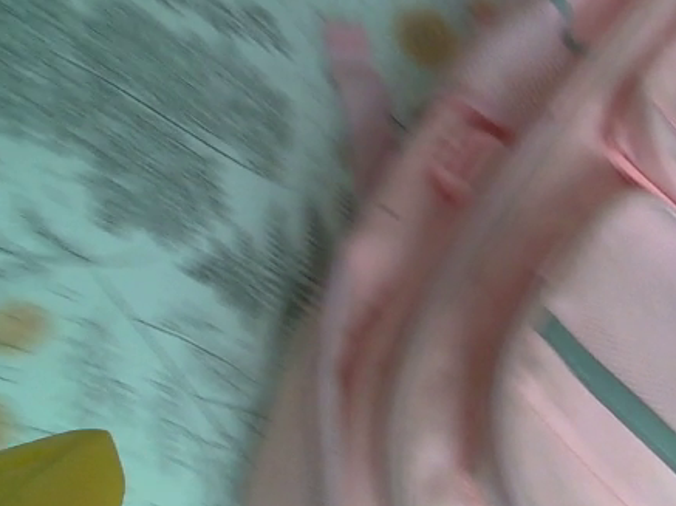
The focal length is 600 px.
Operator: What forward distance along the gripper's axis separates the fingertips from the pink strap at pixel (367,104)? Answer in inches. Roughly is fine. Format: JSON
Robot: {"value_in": 10}
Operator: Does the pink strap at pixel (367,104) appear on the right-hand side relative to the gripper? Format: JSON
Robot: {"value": false}
